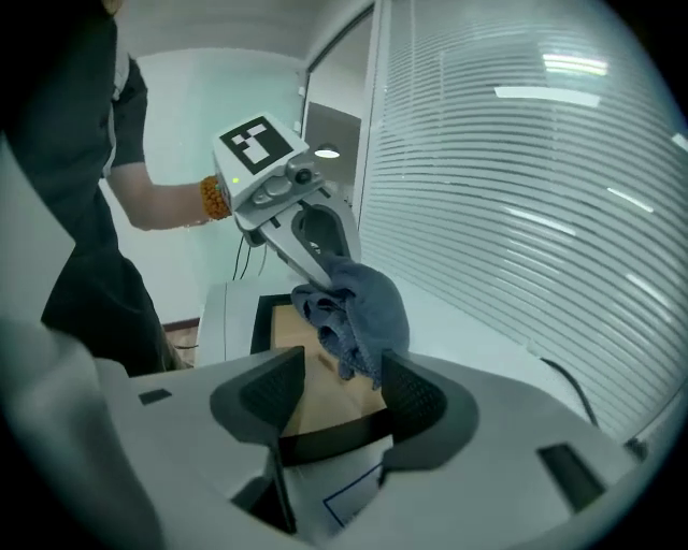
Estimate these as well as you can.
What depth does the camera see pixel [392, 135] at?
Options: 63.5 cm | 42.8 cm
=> 42.8 cm
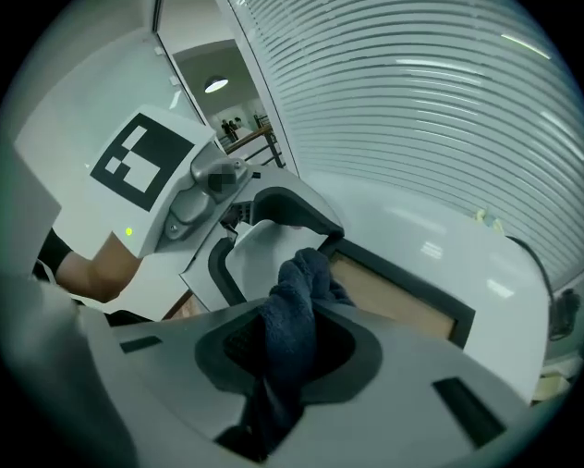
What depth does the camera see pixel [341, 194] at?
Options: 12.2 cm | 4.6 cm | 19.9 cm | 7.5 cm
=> 19.9 cm
